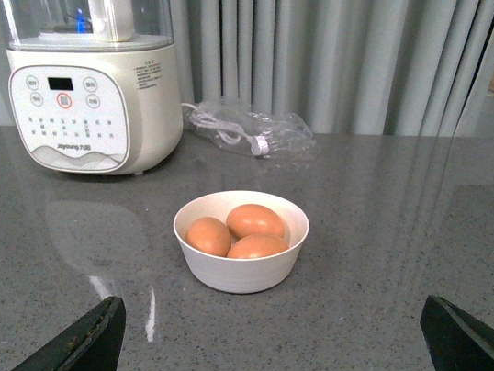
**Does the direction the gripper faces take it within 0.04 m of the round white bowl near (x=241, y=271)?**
no

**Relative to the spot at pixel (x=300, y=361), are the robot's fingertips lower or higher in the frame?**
higher

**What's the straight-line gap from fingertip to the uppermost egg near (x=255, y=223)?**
0.246 m

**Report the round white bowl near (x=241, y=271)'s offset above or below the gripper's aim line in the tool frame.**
0.104 m down

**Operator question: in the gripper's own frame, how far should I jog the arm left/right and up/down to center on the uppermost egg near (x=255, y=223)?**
0.009 m right, 0.102 m down

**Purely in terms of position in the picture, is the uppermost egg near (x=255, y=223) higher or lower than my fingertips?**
higher

